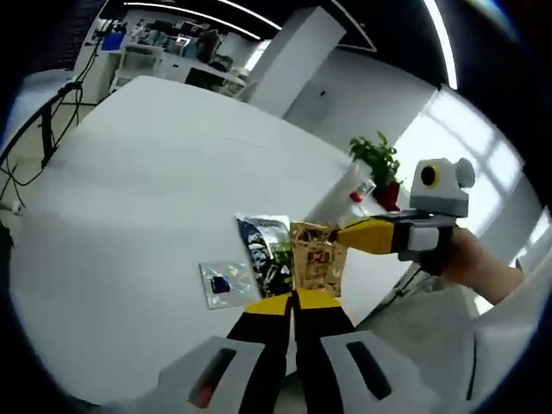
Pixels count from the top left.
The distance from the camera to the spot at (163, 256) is 18.4 cm.
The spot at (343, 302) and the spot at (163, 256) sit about 30.4 cm from each other.
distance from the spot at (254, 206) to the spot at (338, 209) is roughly 16.0 cm
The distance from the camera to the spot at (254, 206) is 35.0 cm.
